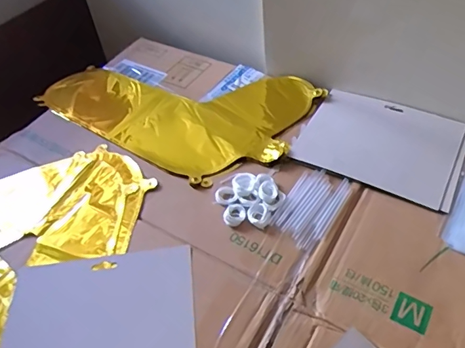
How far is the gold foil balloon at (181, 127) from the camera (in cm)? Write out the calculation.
Edge pixels: (35, 98), (312, 111)
Real size ≈ 42.9 cm
Size in the image = √((312 - 35)² + (111 - 98)²) = 277 px
Focal length ≈ 460 px
Distance from the camera = focal length · real size / size in the image = 460 · 42.9 / 277 = 71.2 cm
